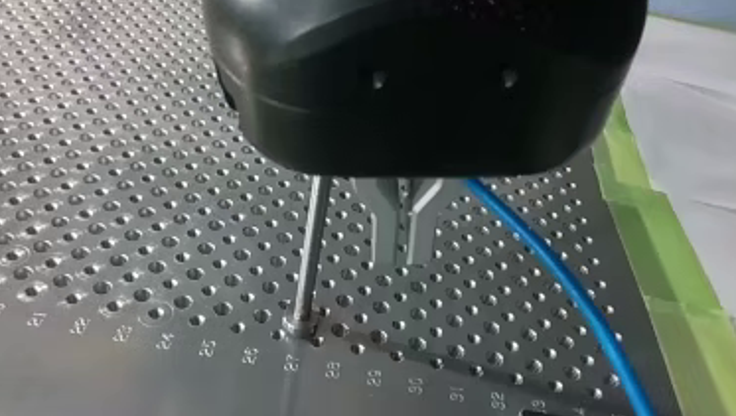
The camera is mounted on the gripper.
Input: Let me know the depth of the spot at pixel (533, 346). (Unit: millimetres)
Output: ~315 millimetres.
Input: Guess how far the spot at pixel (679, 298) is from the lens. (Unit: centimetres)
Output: ~36.4 centimetres.
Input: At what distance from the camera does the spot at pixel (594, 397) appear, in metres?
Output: ~0.297 metres.
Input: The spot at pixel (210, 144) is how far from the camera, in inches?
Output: ~15.9 inches.
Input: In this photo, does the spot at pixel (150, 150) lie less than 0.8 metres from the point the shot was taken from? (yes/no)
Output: Yes.
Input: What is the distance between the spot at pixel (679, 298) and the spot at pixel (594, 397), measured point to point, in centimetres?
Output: ~10.8 centimetres.
